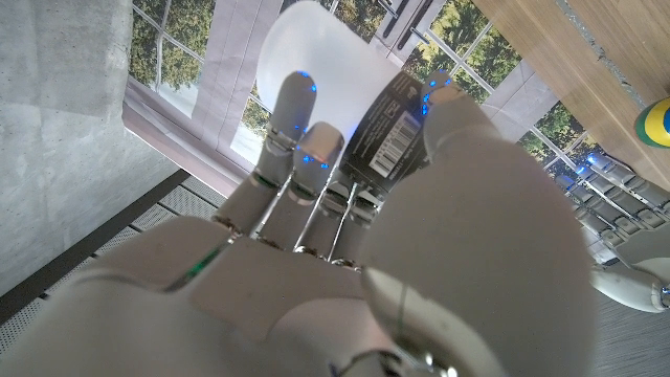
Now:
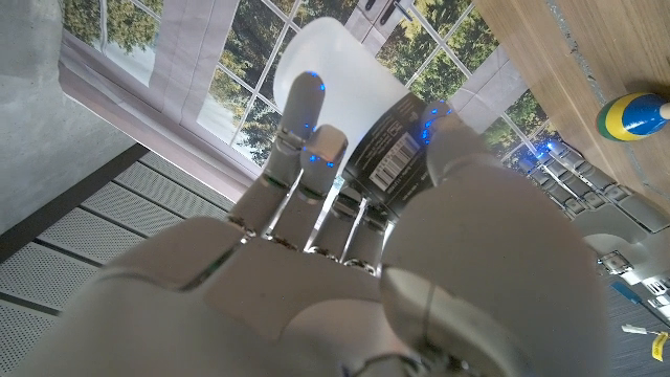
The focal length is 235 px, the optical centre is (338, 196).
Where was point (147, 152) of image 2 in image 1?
[188, 176]
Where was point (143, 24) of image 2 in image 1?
[190, 66]
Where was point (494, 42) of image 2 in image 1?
[516, 57]
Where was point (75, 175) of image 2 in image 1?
[129, 198]
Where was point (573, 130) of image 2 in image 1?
[616, 141]
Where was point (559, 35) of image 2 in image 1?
[583, 43]
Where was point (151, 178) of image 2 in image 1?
[190, 200]
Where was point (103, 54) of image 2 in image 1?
[157, 93]
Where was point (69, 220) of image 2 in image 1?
[121, 237]
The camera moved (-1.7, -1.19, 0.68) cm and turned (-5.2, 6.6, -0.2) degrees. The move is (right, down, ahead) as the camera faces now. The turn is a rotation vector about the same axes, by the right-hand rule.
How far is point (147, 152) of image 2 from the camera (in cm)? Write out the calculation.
Same point in image 1: (188, 176)
Lens distortion: small
Corrected for the turn = (188, 176) rotated by (5.2, -6.6, 0.2) degrees = (144, 151)
Parallax in x = 144 - 147 = -3 px, too small to triangulate
Depth by eye ~ 145.9 cm
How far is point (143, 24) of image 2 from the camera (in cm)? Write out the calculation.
Same point in image 1: (190, 66)
Lens distortion: small, but non-square pixels can throw off triangulation
Depth by eye ~ 60.8 cm
